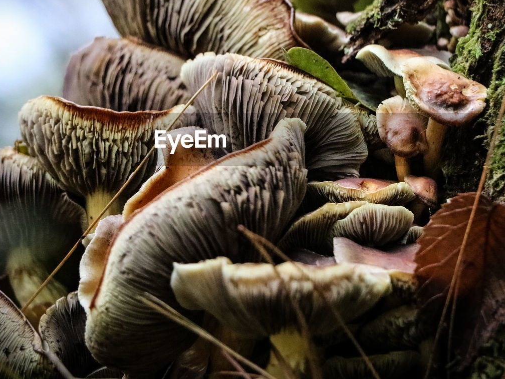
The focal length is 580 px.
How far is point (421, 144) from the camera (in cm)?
12.7
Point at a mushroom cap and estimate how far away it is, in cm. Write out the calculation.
Location: (191, 239)
Endpoints: (91, 351), (302, 123)
Size in pixels = sqrt((302 - 91)**2 + (351 - 123)**2) = 311 px
True size ~ 5.6 cm
Distance = focal length * true size / size in pixels = 580 * 5.6 / 311 = 10.4 cm
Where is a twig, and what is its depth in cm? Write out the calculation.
Location: (114, 198)
Endpoints: (22, 311), (216, 72)
Size in pixels = sqrt((216 - 22)**2 + (311 - 72)**2) = 308 px
True size ~ 7.1 cm
Distance = focal length * true size / size in pixels = 580 * 7.1 / 308 = 13.4 cm
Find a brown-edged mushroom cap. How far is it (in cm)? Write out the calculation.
Location: (278, 293)
Endpoints: (173, 291), (383, 295)
Size in pixels = sqrt((383 - 173)**2 + (295 - 291)**2) = 210 px
True size ~ 3.5 cm
Distance = focal length * true size / size in pixels = 580 * 3.5 / 210 = 9.7 cm
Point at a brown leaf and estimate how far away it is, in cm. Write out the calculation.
Location: (479, 267)
Endpoints: (462, 367), (484, 197)
Size in pixels = sqrt((484 - 462)**2 + (367 - 197)**2) = 171 px
True size ~ 3.0 cm
Distance = focal length * true size / size in pixels = 580 * 3.0 / 171 = 10.2 cm
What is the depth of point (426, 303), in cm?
10.3
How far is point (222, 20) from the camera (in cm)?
15.6
